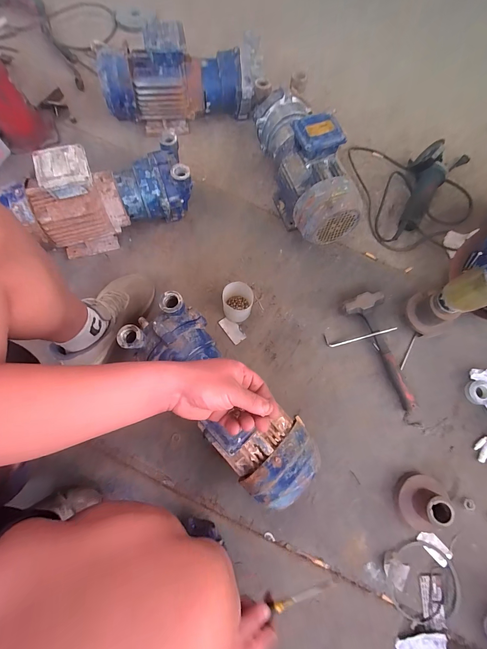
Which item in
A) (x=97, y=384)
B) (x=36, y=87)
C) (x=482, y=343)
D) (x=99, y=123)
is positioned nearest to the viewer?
(x=97, y=384)

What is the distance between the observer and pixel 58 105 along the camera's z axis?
92.9 cm

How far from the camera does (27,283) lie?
1.077 ft

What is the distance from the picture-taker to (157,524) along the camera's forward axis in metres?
0.305

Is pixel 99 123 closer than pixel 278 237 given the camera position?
No

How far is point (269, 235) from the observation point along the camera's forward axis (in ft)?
2.725

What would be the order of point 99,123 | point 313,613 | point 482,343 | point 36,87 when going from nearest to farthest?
1. point 313,613
2. point 482,343
3. point 99,123
4. point 36,87

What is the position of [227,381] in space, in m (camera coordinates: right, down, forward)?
(-0.021, 0.072, 0.355)

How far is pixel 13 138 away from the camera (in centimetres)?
85.6

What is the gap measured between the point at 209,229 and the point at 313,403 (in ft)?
1.900

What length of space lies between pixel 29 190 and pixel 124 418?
0.646 meters

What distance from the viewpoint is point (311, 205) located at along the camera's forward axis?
0.696m

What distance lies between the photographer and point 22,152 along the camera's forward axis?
0.897 metres

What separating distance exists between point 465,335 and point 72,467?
104.2 centimetres

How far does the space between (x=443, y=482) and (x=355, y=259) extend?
0.617 metres

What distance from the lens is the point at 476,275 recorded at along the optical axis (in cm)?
56.9

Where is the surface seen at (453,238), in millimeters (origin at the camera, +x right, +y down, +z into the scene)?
(629, -257, 841)

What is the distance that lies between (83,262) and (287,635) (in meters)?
1.029

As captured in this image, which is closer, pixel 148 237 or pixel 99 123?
pixel 148 237

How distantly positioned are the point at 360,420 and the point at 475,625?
19.33 inches

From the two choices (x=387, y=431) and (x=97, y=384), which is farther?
(x=387, y=431)

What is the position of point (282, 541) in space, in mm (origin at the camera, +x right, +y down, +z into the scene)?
(90, 499, 646)

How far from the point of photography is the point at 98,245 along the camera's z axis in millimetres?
799
